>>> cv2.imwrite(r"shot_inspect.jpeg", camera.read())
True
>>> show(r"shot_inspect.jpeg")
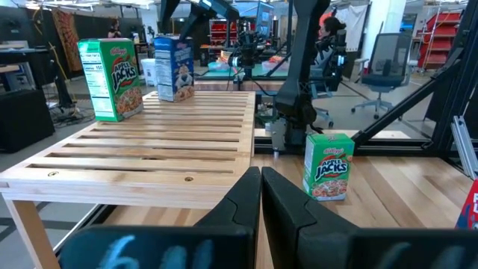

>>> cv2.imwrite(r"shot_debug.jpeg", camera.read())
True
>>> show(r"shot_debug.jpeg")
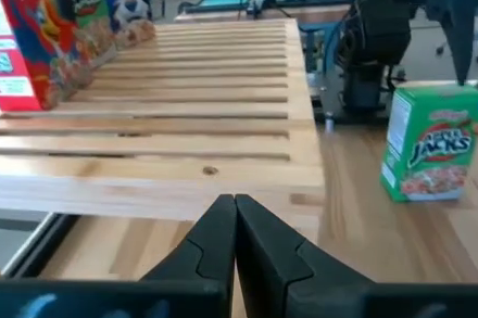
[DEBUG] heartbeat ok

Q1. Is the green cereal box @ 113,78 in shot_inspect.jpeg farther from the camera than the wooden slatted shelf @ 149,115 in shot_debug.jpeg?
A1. yes

